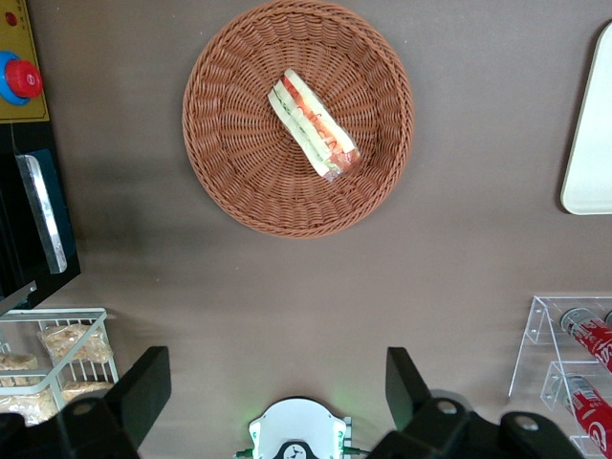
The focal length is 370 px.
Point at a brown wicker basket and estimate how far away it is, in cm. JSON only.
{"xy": [250, 164], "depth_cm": 53.0}
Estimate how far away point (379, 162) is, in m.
0.51
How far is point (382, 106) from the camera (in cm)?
48.3
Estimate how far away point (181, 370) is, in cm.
66.8
